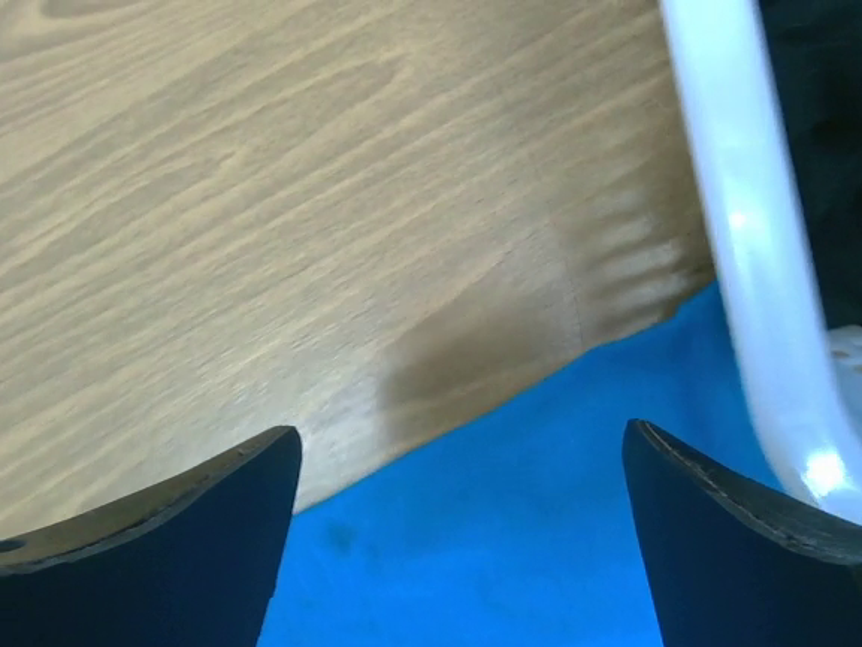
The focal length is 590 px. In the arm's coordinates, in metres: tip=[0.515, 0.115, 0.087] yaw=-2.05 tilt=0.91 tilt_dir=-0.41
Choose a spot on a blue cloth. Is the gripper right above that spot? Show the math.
Blue cloth: pixel (469, 583)
Spot straight below the gripper: (478, 424)
Error right in the image ≈ -0.003 m
Error up in the image ≈ -0.055 m
Image right, in the arm's axes = (cos(yaw), sin(yaw)) = (cos(-2.05), sin(-2.05)) = (-0.461, -0.887)
Image up, in the arm's axes = (-sin(yaw), cos(yaw)) = (0.887, -0.461)
Move = error right × image right + error up × image up = -0.003 × (-0.461, -0.887) + (-0.055) × (0.887, -0.461) = (-0.047, 0.028) m
Target = tip + move = (0.515, 0.115) + (-0.047, 0.028) = (0.468, 0.143) m
Length of the move = √((-0.047)² + 0.028²) = 0.055 m
Lined up (within 0.02 m)? 0.055 ≥ 0.02, so no
